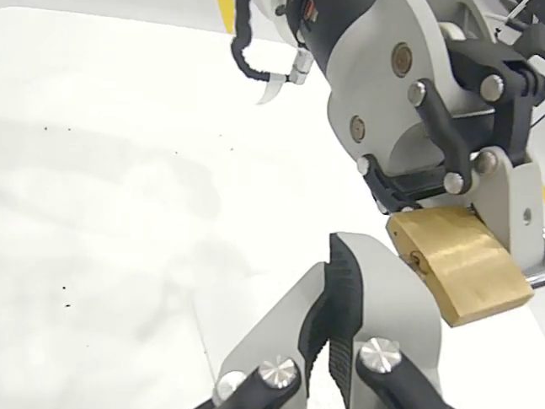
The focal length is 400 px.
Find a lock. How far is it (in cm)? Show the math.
Pixel: (464, 266)
Edges: (423, 209), (496, 313)
Span in pixels = sqrt((496 - 423)^2 + (313 - 209)^2) = 127 px
True span: about 4.7 cm
Depth = focal length * true span / span in pixels = 400 * 4.7 / 127 = 14.8 cm
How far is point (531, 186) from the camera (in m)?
0.142
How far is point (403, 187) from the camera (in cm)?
17.5
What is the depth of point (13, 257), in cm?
33.4
